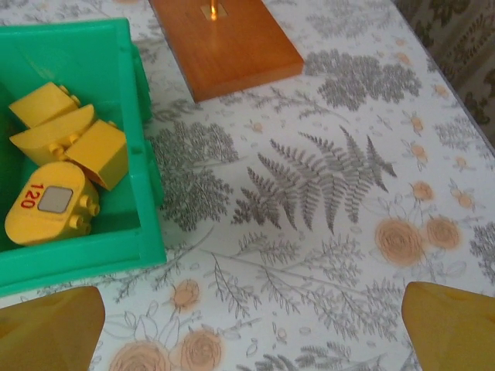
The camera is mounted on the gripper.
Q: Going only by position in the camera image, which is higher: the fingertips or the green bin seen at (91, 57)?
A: The green bin seen at (91, 57)
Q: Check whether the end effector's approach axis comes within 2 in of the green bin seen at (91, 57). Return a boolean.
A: False
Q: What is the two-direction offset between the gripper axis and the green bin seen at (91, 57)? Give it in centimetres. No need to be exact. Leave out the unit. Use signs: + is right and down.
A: (-13, -6)
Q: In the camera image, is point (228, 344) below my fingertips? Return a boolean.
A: True
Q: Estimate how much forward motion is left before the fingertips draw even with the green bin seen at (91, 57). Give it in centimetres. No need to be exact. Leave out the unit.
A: 19
